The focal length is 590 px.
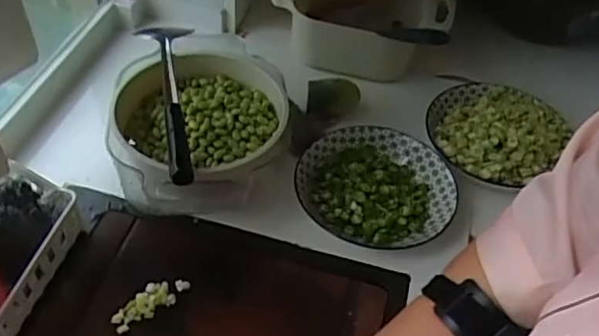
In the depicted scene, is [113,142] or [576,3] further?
[576,3]

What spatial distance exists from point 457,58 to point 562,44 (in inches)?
8.38

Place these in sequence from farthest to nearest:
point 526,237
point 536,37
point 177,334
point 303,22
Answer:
point 536,37
point 303,22
point 177,334
point 526,237

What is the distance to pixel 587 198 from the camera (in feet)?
1.178

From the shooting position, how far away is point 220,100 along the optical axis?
0.769 meters

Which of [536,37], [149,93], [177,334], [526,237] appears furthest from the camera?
[536,37]

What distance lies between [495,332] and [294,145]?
471mm

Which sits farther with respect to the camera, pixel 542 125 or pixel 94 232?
pixel 542 125

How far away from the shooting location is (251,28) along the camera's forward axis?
99.4 cm

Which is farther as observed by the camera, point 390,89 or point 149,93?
point 390,89

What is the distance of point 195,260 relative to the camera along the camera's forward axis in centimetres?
68.5

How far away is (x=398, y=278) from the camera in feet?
2.350

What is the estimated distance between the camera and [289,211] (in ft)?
2.315

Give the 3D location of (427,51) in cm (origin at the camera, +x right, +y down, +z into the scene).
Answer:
(20.5, -18.7, 94.9)

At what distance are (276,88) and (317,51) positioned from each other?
22.0cm

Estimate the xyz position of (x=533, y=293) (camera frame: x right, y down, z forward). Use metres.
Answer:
(0.159, 0.085, 0.404)

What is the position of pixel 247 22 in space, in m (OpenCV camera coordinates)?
(-0.088, -0.245, 0.982)

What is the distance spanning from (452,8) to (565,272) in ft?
2.087

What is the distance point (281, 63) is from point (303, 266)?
450mm

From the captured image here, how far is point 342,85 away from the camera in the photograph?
883 mm

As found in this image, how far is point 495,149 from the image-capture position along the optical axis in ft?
2.601

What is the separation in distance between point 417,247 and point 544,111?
0.311m

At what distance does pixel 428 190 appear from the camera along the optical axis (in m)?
0.785
